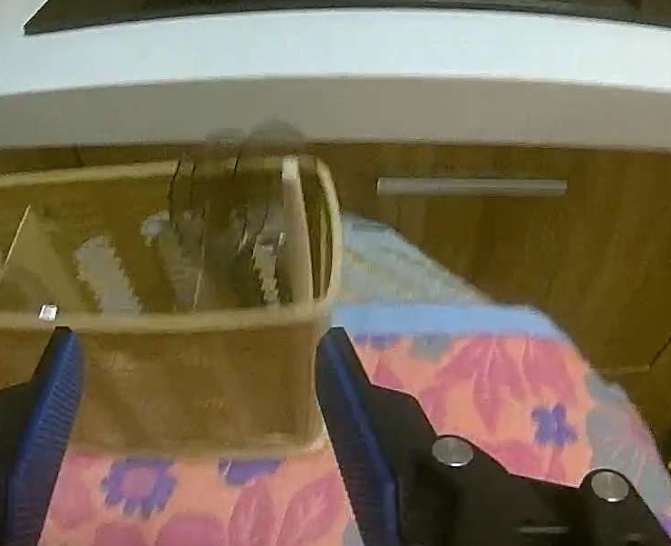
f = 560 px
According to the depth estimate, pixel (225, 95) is 32.4cm from the camera.
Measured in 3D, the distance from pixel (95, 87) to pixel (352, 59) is 16.5cm.
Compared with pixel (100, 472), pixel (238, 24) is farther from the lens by 8.2cm.
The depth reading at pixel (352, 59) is 32.3cm.
